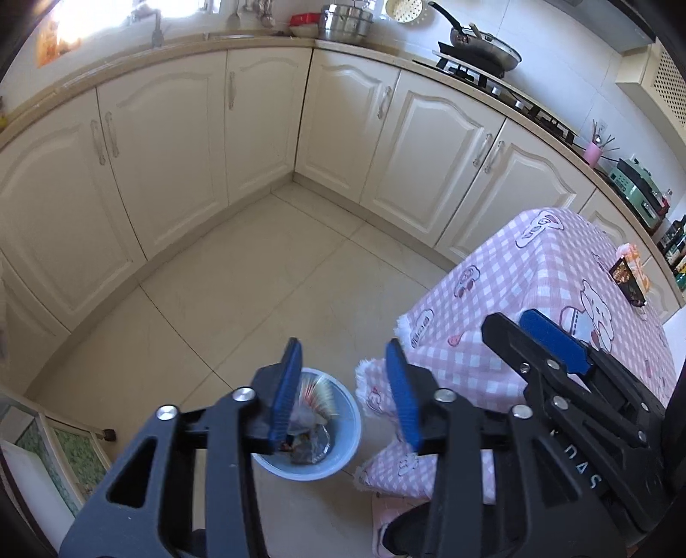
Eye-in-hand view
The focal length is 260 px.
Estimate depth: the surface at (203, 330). Around 79.4 cm.
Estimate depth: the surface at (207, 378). Around 70.3 cm.
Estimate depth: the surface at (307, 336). Around 87.6 cm.
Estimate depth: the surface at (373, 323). Around 96.2 cm.
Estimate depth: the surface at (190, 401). Around 64.5 cm.
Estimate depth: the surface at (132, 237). Around 68.0 cm.
